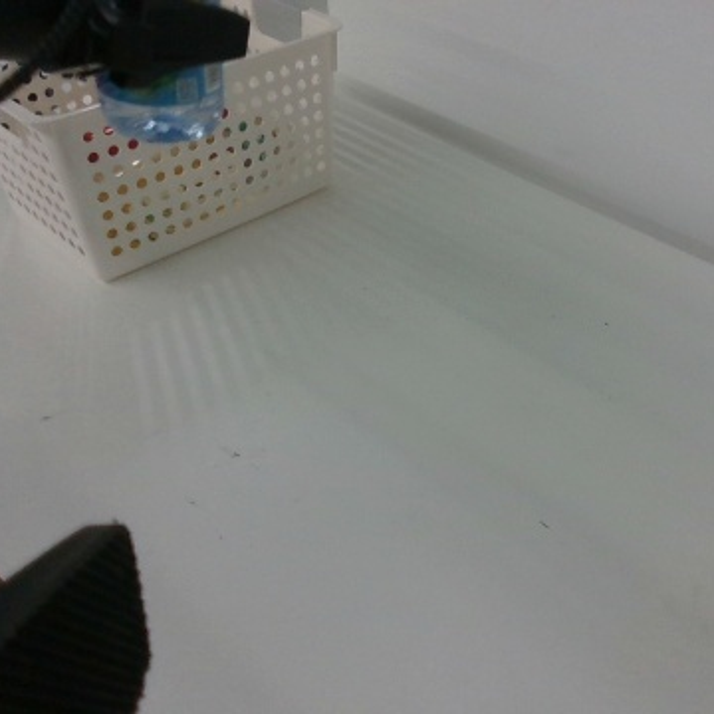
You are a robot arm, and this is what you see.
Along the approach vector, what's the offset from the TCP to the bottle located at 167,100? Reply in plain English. 36.6cm in the pointing direction.
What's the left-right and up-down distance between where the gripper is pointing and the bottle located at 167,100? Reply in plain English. Jog 14.2cm left and 3.9cm up.
